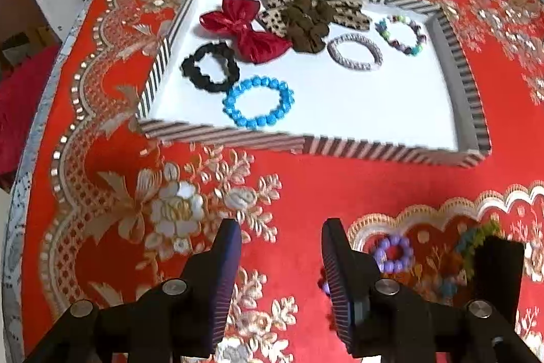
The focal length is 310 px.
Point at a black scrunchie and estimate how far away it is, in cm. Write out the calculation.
Position in the image: (201, 81)
Edges: (195, 86), (231, 49)
Size in pixels = sqrt((231 - 195)^2 + (86 - 49)^2) = 52 px
Real size: about 5.2 cm
Depth = focal length * real size / size in pixels = 310 * 5.2 / 52 = 31.0 cm
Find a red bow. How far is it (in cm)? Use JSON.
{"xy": [255, 46], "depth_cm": 32.2}
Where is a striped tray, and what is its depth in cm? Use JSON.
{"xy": [173, 111], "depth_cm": 29.3}
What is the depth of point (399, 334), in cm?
6.0
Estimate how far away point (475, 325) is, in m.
0.058
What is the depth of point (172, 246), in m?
0.235
